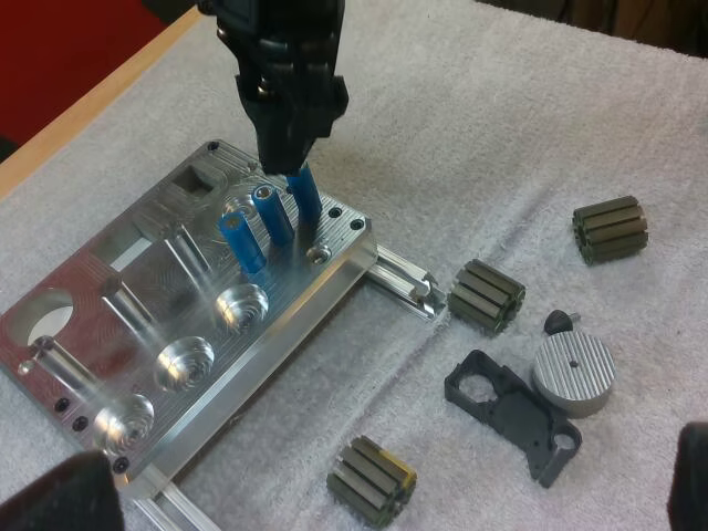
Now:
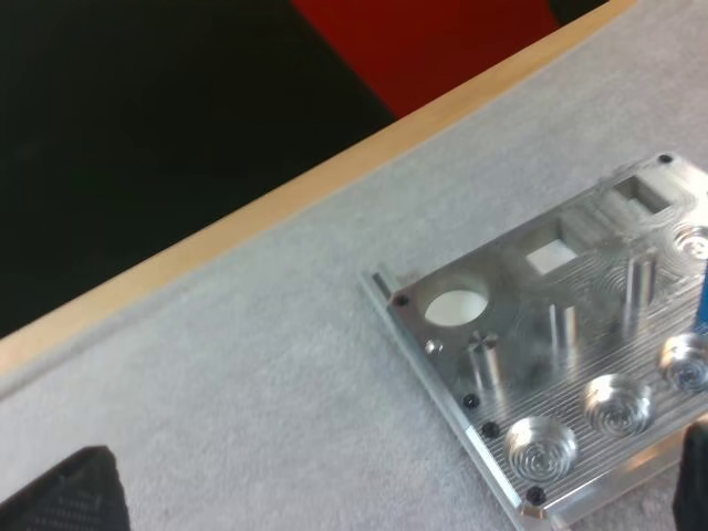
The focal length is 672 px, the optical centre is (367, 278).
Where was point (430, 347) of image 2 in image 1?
[24, 369]
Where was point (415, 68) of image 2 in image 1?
[53, 106]
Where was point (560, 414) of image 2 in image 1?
[137, 388]
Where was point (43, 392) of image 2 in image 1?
out of view
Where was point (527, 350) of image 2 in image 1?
[108, 342]
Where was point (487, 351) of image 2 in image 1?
[50, 354]
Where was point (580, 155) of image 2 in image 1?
[168, 157]
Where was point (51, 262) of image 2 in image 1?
out of view
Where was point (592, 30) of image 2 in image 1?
[169, 43]
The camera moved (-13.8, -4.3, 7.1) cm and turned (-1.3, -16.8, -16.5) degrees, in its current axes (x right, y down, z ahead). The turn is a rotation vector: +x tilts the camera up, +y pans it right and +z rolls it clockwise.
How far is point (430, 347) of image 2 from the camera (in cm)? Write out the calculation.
In image 1: (24, 369)
Lens distortion: small
With the camera's turn undone = (24, 369) rotated by (1.3, 16.8, 16.5) degrees = (236, 281)
Shift in x = 236 - 430 = -194 px
Pixels from centre = 236 - 367 = -131 px
Depth = (focal length * move right - pixels from centre * move ahead) / shift = (672 * (-13.8) - (-131) * 7.1) / (-194) = (-9273.6 - (-930.1)) / (-194) = -8343.5 / (-194) = 43.0 cm
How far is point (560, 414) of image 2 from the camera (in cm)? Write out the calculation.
In image 1: (137, 388)
Lens distortion: small
With the camera's turn undone = (137, 388) rotated by (1.3, 16.8, 16.5) degrees = (322, 328)
Shift in x = 322 - 560 = -238 px
Pixels from centre = 322 - 367 = -45 px
Depth = (focal length * move right - pixels from centre * move ahead) / shift = (672 * (-13.8) - (-45) * 7.1) / (-238) = (-9273.6 - (-319.5)) / (-238) = -8954.1 / (-238) = 37.6 cm
